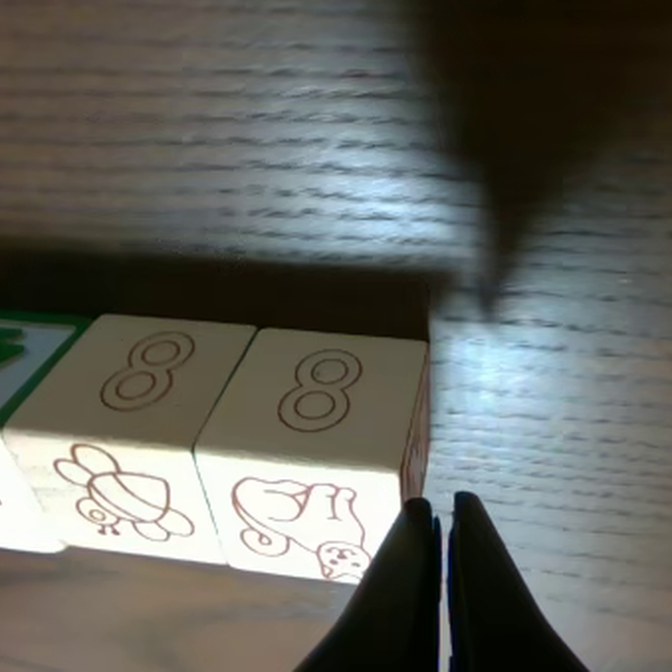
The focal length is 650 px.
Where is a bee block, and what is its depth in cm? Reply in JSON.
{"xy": [104, 431], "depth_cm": 9.1}
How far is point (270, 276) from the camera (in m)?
0.107
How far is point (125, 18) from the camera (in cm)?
8.5
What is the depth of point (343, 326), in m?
0.111
